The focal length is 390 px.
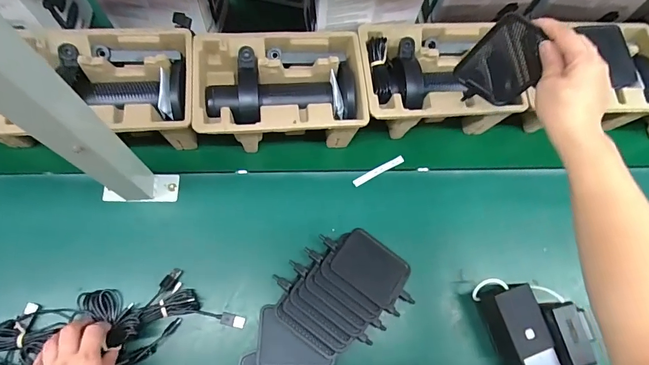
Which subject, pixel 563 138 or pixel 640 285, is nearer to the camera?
pixel 640 285

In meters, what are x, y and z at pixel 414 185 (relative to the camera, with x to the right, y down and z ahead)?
(0.149, 0.005, 0.653)

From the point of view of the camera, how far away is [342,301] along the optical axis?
50.9 centimetres

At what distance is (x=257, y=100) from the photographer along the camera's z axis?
0.511m

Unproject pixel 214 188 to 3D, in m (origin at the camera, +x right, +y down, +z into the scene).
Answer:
(-0.158, 0.009, 0.565)

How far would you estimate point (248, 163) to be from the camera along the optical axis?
24.91 inches

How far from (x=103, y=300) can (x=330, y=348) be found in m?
0.293

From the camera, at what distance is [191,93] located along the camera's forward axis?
49.3cm

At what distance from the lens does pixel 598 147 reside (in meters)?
0.346

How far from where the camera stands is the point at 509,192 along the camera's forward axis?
23.75 inches

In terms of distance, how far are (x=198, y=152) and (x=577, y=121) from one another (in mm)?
480

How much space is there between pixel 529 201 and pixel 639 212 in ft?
0.900

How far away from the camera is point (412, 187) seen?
0.653 metres

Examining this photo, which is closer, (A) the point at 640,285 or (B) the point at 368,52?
(A) the point at 640,285

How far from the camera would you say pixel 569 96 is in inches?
13.89

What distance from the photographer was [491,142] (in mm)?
637

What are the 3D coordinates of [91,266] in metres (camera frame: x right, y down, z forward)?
(-0.323, 0.116, 0.543)

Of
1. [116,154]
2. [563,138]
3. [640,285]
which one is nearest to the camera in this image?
[640,285]

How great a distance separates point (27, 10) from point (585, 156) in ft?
2.115

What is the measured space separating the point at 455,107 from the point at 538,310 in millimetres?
282

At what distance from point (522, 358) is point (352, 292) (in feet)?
0.725

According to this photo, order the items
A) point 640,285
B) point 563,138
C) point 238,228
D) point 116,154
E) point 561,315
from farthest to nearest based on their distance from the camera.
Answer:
point 238,228 → point 561,315 → point 116,154 → point 563,138 → point 640,285

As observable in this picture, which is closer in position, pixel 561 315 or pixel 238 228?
pixel 561 315
